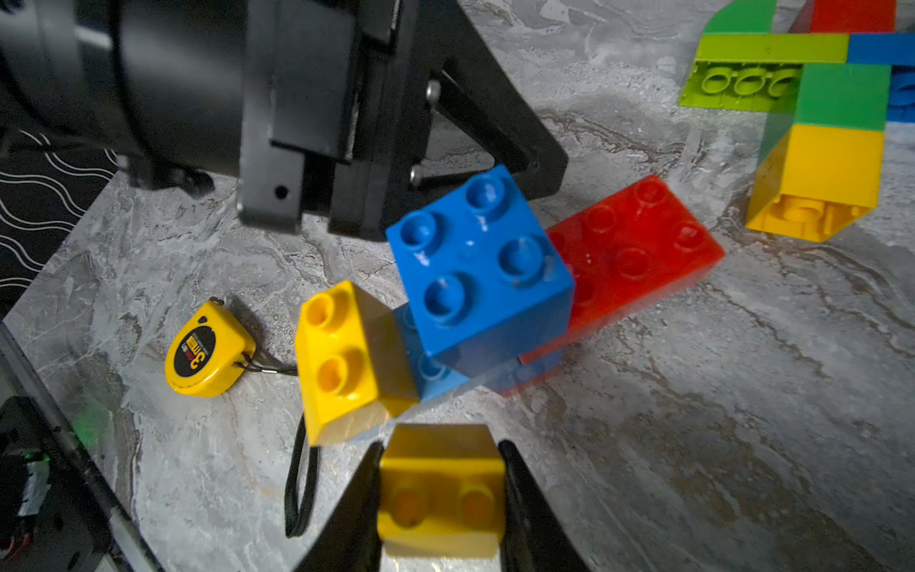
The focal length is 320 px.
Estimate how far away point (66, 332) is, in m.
0.321
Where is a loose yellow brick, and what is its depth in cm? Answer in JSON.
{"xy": [440, 500], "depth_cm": 7.9}
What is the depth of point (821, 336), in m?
0.152
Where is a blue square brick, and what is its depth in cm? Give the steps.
Location: (477, 263)
Opposite edges: (413, 318), (550, 240)
Span in pixels = sqrt((550 - 413)**2 + (318 - 240)**2) = 158 px
Actual span ~ 3.4 cm
Depth = focal length * actual span / span in pixels = 320 * 3.4 / 158 = 6.9 cm
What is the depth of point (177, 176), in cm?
10.4
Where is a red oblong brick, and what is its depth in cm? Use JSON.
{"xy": [633, 251], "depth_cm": 9.6}
